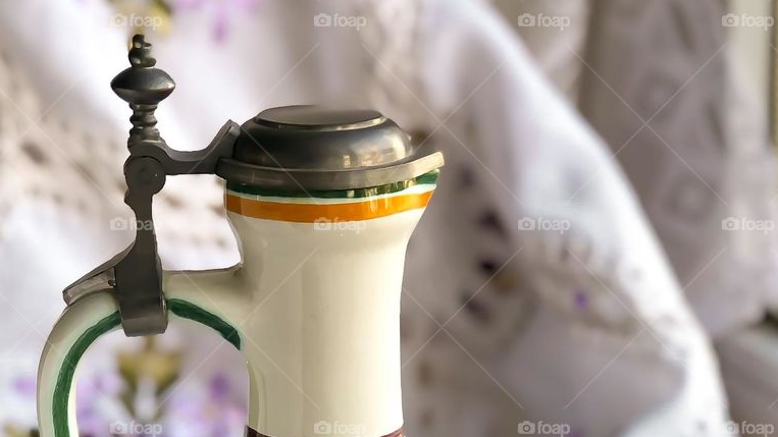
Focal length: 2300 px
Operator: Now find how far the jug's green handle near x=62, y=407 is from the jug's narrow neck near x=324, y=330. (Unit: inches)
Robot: 3.0 inches
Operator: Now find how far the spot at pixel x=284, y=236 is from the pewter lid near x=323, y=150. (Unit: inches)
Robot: 0.9 inches
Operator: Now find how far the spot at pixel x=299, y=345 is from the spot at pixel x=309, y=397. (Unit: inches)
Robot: 0.6 inches
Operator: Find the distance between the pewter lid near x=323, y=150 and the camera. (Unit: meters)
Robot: 0.572 meters
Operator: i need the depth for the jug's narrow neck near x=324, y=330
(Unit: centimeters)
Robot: 59.3 centimeters
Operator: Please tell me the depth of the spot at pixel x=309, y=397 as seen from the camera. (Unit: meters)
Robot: 0.600 meters
